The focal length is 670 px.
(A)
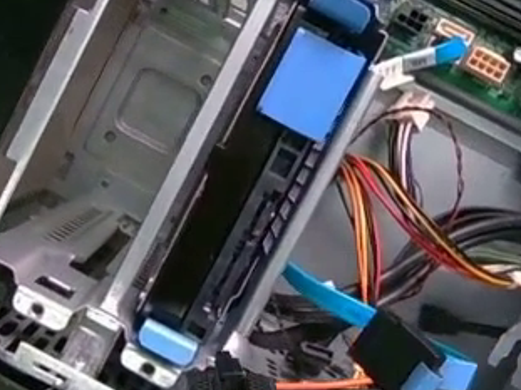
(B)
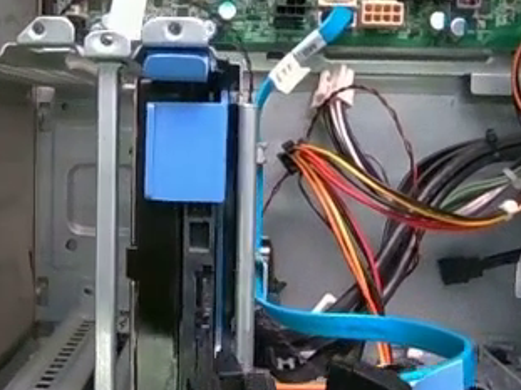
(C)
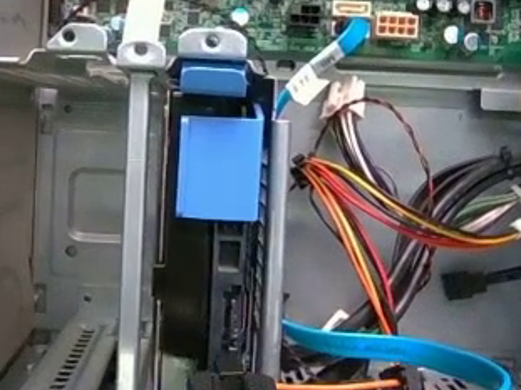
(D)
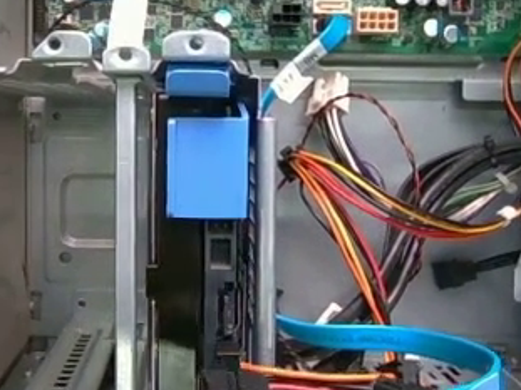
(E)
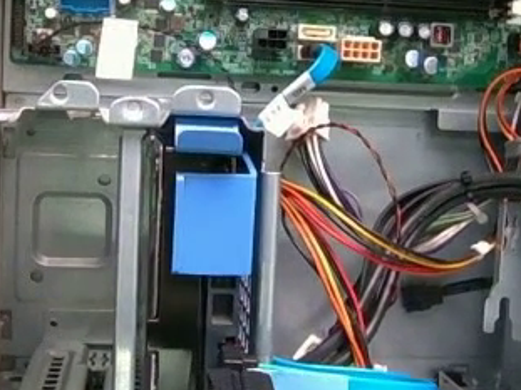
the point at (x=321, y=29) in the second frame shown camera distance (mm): 261
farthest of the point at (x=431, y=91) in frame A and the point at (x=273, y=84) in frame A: point at (x=431, y=91) in frame A
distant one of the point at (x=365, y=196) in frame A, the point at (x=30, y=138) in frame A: point at (x=365, y=196) in frame A
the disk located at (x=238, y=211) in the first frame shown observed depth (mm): 191
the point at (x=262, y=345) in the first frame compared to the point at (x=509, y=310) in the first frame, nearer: point at (x=262, y=345) in the first frame
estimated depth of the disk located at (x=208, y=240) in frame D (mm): 177
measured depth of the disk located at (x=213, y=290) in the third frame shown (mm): 176
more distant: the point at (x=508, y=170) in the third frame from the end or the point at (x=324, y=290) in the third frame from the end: point at (x=324, y=290) in the third frame from the end
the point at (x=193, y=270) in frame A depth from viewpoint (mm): 192
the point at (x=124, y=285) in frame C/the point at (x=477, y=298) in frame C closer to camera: point at (x=124, y=285) in frame C
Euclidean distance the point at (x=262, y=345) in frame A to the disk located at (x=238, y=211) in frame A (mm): 110
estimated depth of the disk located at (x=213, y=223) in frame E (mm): 169
